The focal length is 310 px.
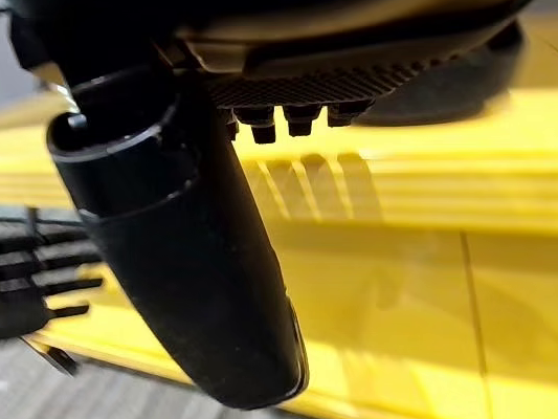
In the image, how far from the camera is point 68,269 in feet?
0.916

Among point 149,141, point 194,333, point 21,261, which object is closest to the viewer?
point 149,141

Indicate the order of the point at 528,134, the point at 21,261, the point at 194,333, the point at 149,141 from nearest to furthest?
1. the point at 149,141
2. the point at 194,333
3. the point at 528,134
4. the point at 21,261

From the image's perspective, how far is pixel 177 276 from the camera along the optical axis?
63 mm

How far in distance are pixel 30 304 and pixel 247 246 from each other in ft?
0.898

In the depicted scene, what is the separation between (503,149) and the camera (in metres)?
0.169

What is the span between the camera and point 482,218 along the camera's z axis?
0.590 ft

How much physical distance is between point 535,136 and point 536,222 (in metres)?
0.047

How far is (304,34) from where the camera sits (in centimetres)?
5.0

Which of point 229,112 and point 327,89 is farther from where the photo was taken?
point 229,112

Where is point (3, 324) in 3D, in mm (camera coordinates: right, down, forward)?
(-207, 86, 230)

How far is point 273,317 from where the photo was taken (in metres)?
0.078

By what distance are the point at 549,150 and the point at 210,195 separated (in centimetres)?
18.7

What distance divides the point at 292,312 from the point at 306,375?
28 mm

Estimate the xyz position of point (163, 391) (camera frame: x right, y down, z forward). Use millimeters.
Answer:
(-229, 360, 610)

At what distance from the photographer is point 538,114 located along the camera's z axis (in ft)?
0.632

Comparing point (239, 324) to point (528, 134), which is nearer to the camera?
point (239, 324)

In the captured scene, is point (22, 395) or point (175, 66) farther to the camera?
point (22, 395)

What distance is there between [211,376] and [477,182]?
6.60 inches

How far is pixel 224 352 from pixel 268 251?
0.090 ft

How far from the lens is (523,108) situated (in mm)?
200

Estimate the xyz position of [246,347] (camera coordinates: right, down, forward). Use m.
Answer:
(-0.008, 0.034, 0.078)

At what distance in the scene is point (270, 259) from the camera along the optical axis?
7.6 centimetres
